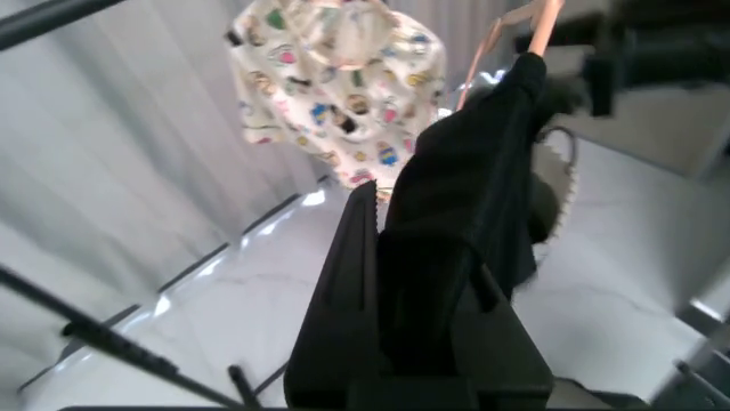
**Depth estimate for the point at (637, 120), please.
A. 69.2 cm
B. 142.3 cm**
B

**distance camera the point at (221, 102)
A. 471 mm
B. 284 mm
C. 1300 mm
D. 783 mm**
C

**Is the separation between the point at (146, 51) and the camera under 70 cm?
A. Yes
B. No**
B

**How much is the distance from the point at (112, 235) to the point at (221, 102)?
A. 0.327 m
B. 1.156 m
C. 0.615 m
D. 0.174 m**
C

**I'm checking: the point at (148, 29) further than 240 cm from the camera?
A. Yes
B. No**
B

